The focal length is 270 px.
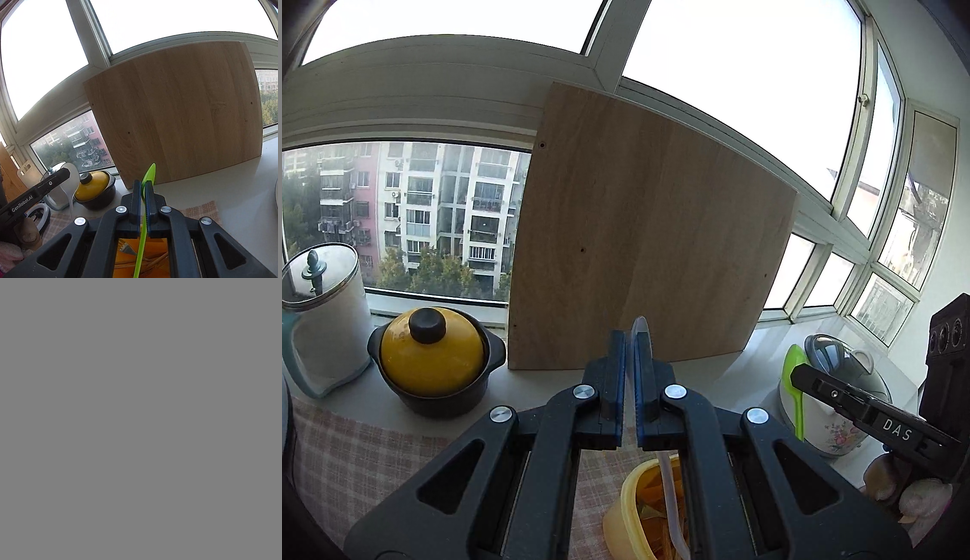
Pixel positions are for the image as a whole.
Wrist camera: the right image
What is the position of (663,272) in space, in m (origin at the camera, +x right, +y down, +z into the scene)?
(0.056, 0.001, 0.414)

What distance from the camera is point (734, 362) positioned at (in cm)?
56.5

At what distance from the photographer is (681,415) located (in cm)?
7.1

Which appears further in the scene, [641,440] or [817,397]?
[817,397]

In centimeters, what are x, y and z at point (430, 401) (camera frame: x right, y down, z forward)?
(-21.6, 14.3, 20.5)

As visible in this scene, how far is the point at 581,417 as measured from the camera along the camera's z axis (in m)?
0.072

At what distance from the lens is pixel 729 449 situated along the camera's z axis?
2.54 inches

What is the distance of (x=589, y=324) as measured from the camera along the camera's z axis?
39.6 cm

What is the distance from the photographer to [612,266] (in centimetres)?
37.4

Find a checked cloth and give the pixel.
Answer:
(367, 457)

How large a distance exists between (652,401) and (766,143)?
0.656 m

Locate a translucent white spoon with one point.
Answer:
(638, 327)

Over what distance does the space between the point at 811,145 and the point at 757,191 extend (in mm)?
404

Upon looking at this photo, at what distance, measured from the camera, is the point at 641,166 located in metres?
0.333

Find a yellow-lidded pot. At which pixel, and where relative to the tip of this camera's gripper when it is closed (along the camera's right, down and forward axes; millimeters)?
(431, 353), offset (-222, 58, 100)

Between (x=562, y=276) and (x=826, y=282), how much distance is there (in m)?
1.267

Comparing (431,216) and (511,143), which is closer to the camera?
(511,143)

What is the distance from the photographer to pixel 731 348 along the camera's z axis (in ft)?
1.926

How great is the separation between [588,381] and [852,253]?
1.359 m

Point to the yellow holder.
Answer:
(626, 512)

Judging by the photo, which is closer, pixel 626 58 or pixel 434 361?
pixel 434 361
